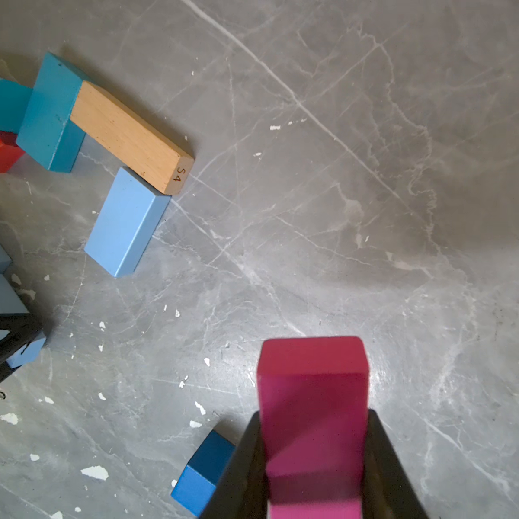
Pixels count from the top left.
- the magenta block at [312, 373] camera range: 7cm
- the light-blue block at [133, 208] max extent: 6cm
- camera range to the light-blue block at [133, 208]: 18cm
